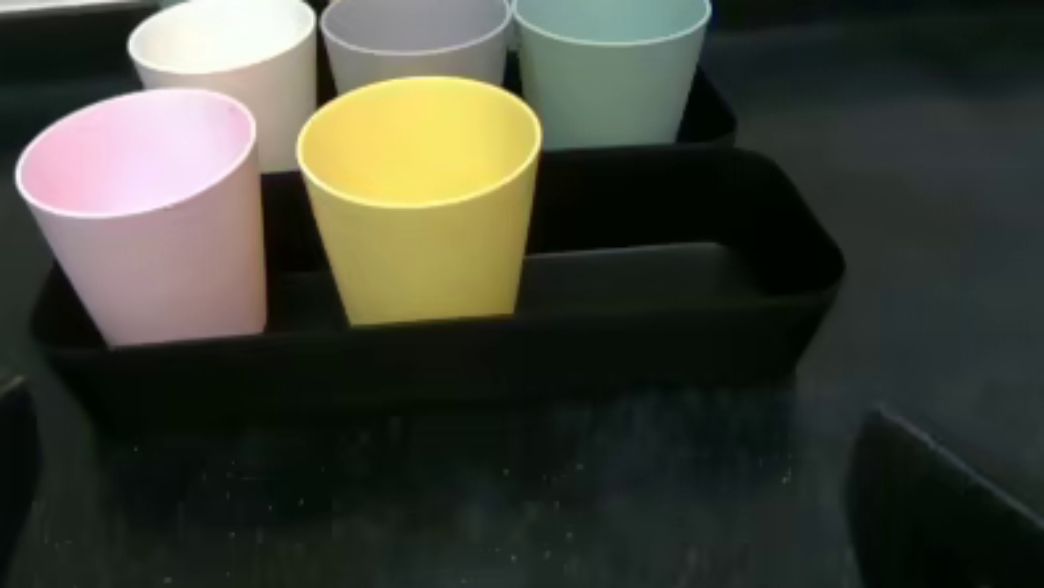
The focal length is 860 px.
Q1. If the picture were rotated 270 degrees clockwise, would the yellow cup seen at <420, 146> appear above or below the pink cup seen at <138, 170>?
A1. Above

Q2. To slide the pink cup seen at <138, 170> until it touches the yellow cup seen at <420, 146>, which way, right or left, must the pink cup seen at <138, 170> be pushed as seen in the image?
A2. Right

